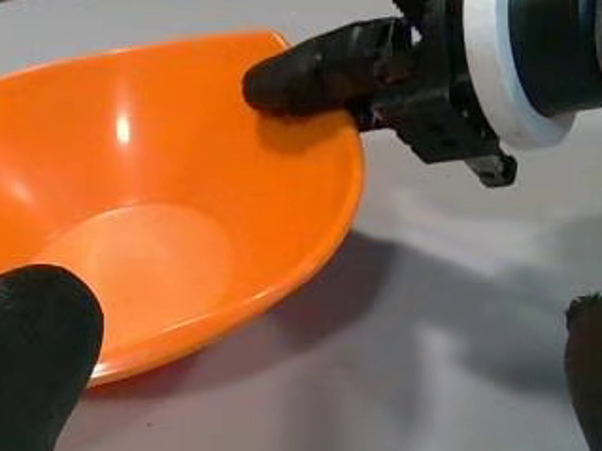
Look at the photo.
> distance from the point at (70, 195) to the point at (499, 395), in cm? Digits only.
21.7
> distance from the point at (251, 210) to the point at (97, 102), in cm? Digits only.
10.1
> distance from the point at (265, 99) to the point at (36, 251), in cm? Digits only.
13.1
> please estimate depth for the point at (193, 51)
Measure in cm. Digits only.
36.4
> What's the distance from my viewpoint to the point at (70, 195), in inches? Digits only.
14.5
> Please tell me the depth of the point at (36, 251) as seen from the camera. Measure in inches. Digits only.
13.9
